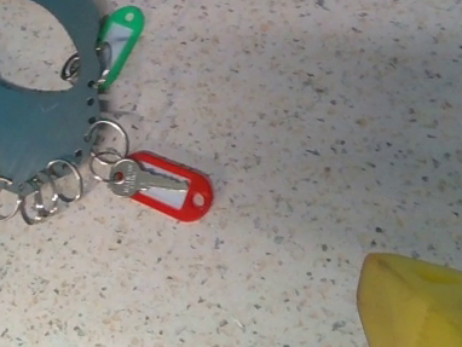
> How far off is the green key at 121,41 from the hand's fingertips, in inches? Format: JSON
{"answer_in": 6.7}
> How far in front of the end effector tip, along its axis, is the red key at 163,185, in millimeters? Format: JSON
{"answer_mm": 109}
